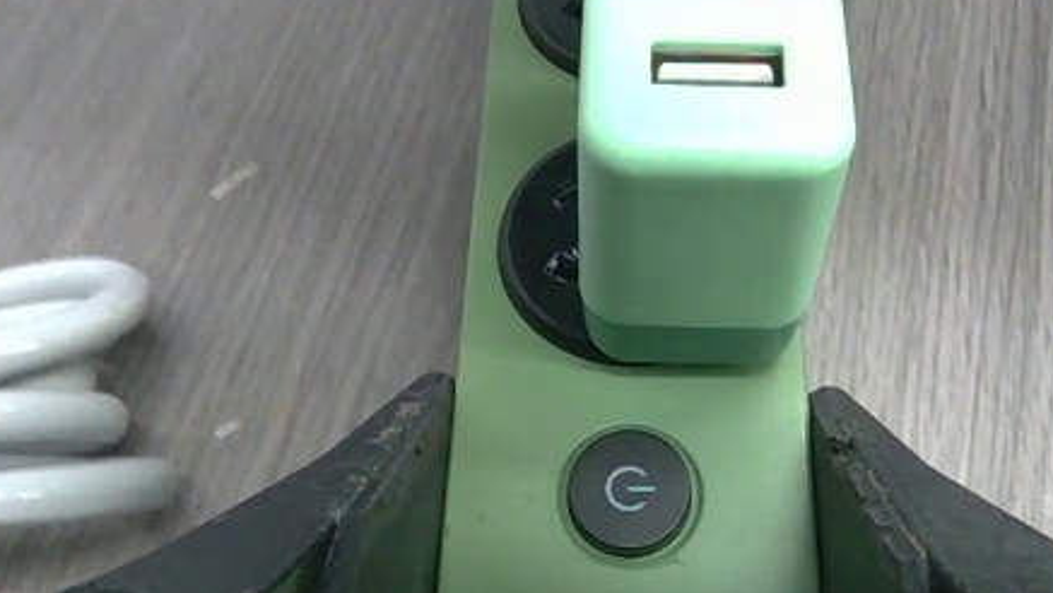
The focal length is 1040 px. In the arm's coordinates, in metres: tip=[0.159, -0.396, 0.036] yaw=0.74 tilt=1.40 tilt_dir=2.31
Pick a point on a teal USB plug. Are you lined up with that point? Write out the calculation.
Teal USB plug: pixel (716, 107)
Where the gripper would land if it went straight down: (625, 408)
Offset right in the picture: about 0.009 m
Offset up in the picture: about 0.001 m
Picture right, in the arm's axes = (cos(yaw), sin(yaw)) = (cos(0.74), sin(0.74)) = (0.738, 0.674)
Picture up, in the arm's axes = (-sin(yaw), cos(yaw)) = (-0.674, 0.738)
Move = offset right * picture right + offset up * picture up = 0.009 * (0.738, 0.674) + 0.001 * (-0.674, 0.738) = (0.006, 0.007) m
New position = tip + move = (0.159, -0.396) + (0.006, 0.007) = (0.165, -0.389) m
Length of the move = sqrt(0.006^2 + 0.007^2) = 0.009 m
Lined up (within 0.02 m)? 0.009 < 0.02, so yes
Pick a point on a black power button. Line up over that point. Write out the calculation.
Black power button: pixel (632, 476)
Where the gripper would land if it went straight down: (625, 408)
Offset right in the picture: about 0.001 m
Offset up in the picture: about -0.017 m
Picture right, in the arm's axes = (cos(yaw), sin(yaw)) = (cos(0.74), sin(0.74)) = (0.738, 0.674)
Picture up, in the arm's axes = (-sin(yaw), cos(yaw)) = (-0.674, 0.738)
Move = offset right * picture right + offset up * picture up = 0.001 * (0.738, 0.674) + (-0.017) * (-0.674, 0.738) = (0.012, -0.012) m
New position = tip + move = (0.159, -0.396) + (0.012, -0.012) = (0.171, -0.408) m
Length of the move = sqrt(0.012^2 + (-0.012)^2) = 0.017 m
Lined up before moving (within 0.02 m)? 0.017 < 0.02, so yes
